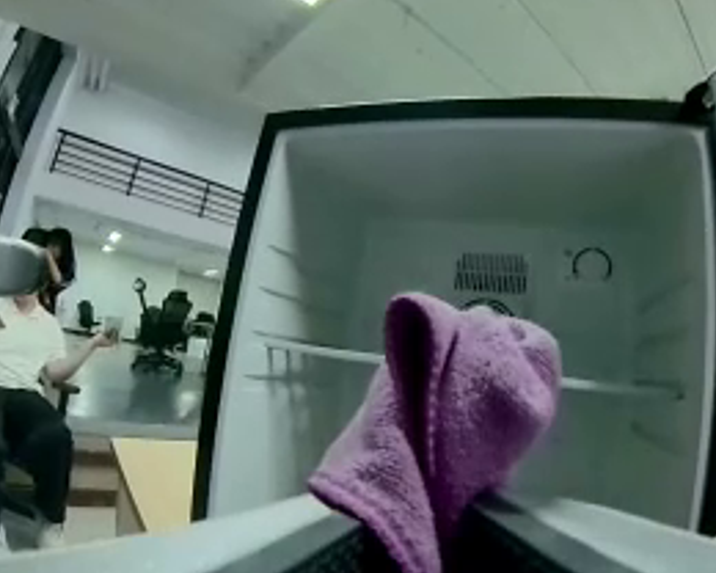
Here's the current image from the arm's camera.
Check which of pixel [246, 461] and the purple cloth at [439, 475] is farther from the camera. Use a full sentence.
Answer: Measured from the camera, the farther of pixel [246, 461] and the purple cloth at [439, 475] is pixel [246, 461].
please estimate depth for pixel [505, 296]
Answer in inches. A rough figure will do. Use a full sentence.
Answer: The distance from the camera to pixel [505, 296] is 19 inches.
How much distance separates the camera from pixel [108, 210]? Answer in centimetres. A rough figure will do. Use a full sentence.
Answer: Pixel [108, 210] sits 394 centimetres from the camera.
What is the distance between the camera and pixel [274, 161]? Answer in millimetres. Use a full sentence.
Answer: Pixel [274, 161] lies at roughly 391 millimetres from the camera.
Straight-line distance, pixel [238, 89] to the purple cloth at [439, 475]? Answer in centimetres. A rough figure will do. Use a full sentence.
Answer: From pixel [238, 89] to the purple cloth at [439, 475] it is 320 centimetres.
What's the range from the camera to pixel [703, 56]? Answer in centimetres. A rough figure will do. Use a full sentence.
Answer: In this image, the depth of pixel [703, 56] is roughly 169 centimetres.
